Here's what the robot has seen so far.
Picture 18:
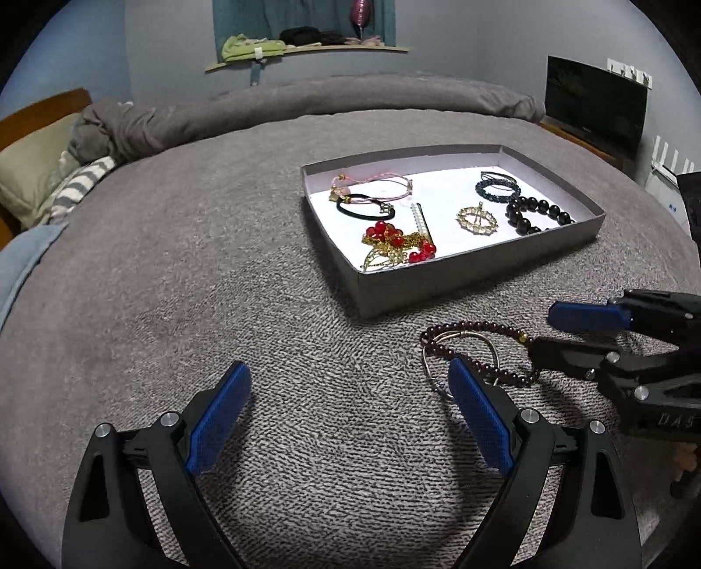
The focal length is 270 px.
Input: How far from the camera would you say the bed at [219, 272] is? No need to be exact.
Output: ~8 in.
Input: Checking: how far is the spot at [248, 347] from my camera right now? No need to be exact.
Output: ~6 in.
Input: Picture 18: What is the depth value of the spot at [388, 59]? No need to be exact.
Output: ~62 in.
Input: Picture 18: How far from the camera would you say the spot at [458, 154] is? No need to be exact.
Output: ~12 in.
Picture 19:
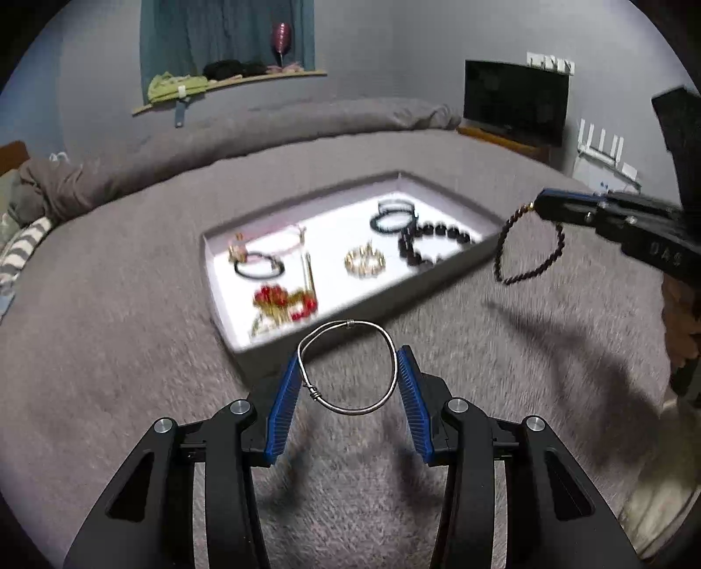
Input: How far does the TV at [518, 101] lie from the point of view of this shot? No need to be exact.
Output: ~39 in.
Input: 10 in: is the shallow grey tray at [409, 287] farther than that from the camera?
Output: No.
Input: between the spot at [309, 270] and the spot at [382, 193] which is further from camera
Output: The spot at [382, 193].
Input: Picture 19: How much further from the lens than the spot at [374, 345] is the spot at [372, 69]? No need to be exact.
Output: ~65 in.
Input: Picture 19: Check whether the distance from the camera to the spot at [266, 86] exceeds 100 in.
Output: No.
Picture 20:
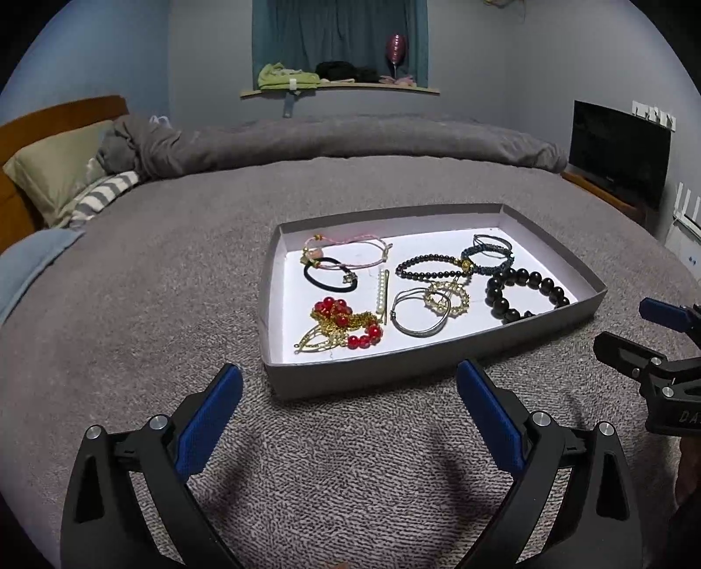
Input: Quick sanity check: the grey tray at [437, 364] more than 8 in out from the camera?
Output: No.
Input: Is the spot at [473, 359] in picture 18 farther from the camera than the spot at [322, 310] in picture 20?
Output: No.
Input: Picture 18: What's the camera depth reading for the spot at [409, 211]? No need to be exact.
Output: ~9 in.
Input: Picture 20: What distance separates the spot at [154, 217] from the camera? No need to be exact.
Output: ~17 in.
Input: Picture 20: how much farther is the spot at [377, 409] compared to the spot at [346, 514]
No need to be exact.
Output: ~2 in.
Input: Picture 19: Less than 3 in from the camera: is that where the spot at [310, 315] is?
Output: No.
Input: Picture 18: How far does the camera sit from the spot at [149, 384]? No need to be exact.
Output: ~5 in.
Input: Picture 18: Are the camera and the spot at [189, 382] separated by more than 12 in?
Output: No.
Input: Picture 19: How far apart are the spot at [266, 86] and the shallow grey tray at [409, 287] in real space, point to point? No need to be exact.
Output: ~88 in.
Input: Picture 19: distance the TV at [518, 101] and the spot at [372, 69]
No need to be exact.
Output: ~58 in.
